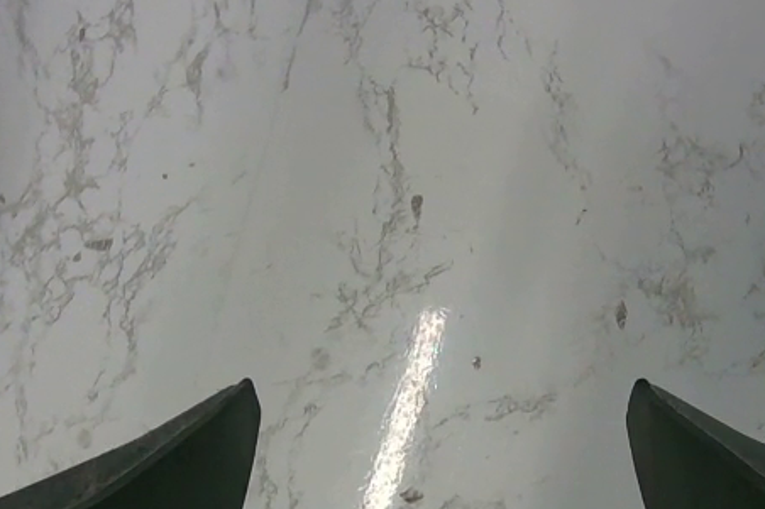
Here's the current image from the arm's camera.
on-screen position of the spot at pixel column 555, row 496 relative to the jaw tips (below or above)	below
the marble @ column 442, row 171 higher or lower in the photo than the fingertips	higher
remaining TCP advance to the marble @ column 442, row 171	0.220 meters
